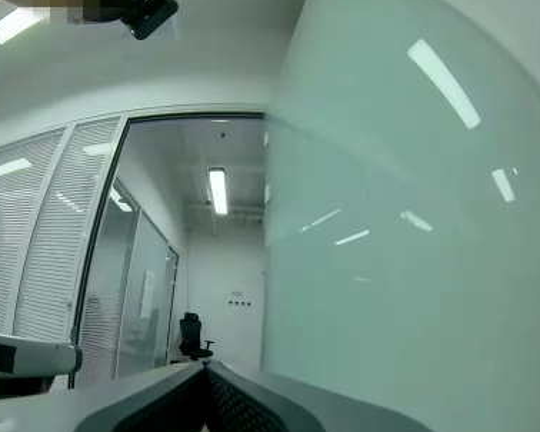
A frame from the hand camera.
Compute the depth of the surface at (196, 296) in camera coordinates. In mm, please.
About 3550 millimetres
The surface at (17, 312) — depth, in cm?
About 48.8 centimetres
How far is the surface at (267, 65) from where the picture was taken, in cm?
About 135.8 centimetres
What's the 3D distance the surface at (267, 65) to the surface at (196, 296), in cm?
About 354.7 centimetres
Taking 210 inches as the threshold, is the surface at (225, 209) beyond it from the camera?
No
